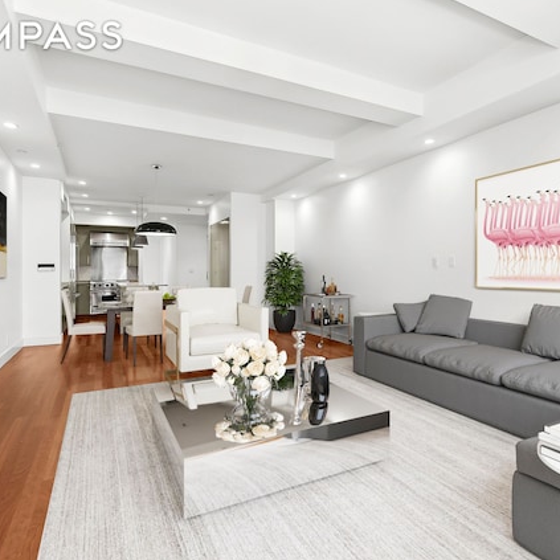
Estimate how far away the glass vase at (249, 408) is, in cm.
218.4
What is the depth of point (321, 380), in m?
2.348
